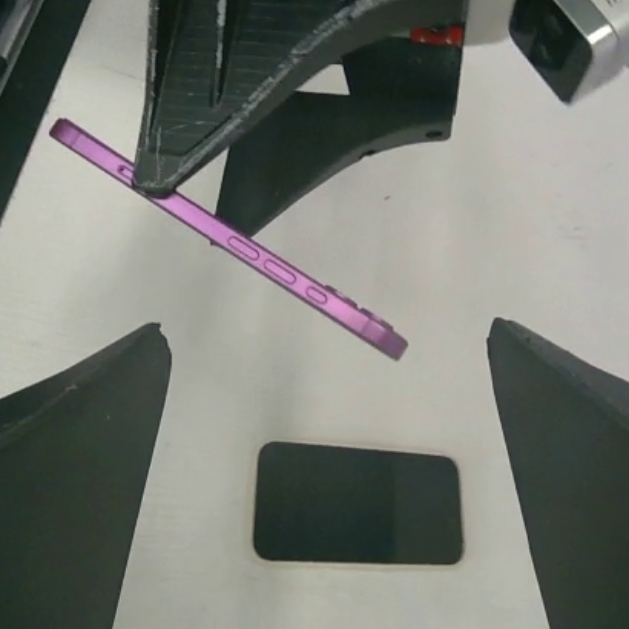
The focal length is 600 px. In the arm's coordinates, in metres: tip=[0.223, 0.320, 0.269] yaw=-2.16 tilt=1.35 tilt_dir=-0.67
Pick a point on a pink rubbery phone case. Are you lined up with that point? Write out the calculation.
Pink rubbery phone case: at (309, 290)
Where the gripper would land if lowered vertically: (181, 468)
Gap right in the image ≈ 0.006 m
Gap up in the image ≈ 0.028 m
Image right, in the arm's axes = (cos(yaw), sin(yaw)) = (cos(-2.16), sin(-2.16)) = (-0.556, -0.831)
Image up, in the arm's axes = (-sin(yaw), cos(yaw)) = (0.831, -0.556)
Move = gap right × image right + gap up × image up = 0.006 × (-0.556, -0.831) + 0.028 × (0.831, -0.556) = (0.020, -0.021) m
New position = tip + move = (0.223, 0.320) + (0.020, -0.021) = (0.243, 0.299) m
Length of the move = √(0.020² + (-0.021)²) = 0.029 m
Lined up (within 0.02 m)? 0.029 ≥ 0.02, so no
